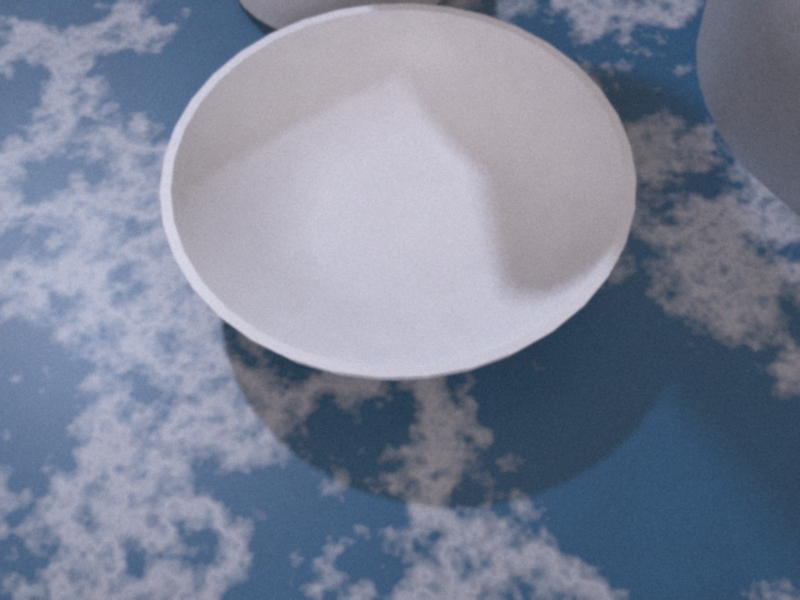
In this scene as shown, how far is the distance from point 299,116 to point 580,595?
171 millimetres

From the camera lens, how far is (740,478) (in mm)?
280

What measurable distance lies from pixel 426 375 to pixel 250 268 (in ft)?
0.241

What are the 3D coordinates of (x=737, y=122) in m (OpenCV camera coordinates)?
(0.108, -0.057, 0.331)

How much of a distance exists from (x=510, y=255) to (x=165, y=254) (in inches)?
4.19

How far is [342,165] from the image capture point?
335 millimetres

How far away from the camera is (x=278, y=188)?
327 mm

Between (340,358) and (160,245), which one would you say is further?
(160,245)

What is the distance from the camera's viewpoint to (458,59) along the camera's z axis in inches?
13.22

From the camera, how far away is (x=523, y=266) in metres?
0.310

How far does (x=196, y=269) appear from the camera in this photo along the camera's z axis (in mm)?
281

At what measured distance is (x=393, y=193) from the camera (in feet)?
1.077

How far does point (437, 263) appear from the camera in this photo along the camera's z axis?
1.030ft

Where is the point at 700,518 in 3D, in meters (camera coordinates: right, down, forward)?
(0.079, 0.058, 0.274)

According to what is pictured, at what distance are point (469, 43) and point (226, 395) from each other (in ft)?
0.446

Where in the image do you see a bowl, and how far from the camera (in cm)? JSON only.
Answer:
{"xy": [398, 191], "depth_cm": 32.9}

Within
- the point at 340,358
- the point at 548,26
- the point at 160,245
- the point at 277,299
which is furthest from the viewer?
the point at 548,26

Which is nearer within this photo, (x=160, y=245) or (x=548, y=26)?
(x=160, y=245)
